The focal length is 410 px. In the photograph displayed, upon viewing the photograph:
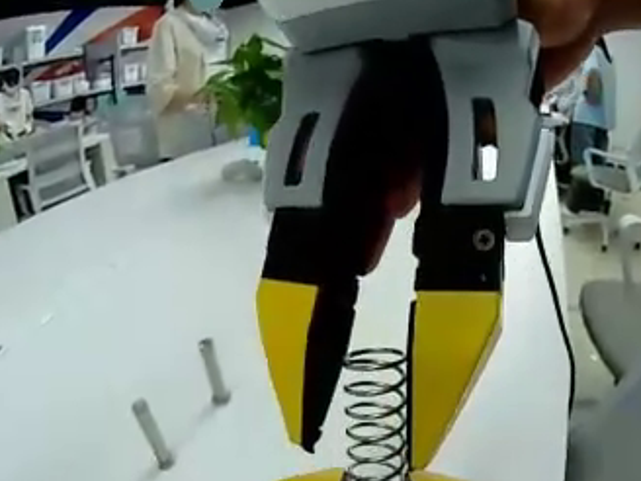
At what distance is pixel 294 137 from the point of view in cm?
12.8

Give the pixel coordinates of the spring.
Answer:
(374, 419)

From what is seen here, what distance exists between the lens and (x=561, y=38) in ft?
0.445

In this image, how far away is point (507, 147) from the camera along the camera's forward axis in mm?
96

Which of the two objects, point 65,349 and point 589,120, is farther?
point 589,120

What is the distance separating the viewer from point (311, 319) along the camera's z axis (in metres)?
0.107

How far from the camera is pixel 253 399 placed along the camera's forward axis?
315mm

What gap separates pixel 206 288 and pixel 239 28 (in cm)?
640.3

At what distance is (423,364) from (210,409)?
26.5 centimetres

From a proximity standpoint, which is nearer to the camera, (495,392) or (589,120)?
(495,392)

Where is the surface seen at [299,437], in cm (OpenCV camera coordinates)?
(-0.7, 5.3, 10.4)

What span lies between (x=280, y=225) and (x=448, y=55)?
7.1 centimetres

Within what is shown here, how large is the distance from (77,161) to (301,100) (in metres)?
3.148

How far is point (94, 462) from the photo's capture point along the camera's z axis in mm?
251

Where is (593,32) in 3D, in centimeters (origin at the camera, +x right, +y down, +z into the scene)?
(12.2, -10.3, 14.5)

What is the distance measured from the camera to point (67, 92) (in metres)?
4.440

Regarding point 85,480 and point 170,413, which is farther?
point 170,413

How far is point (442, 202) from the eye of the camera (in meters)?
0.100
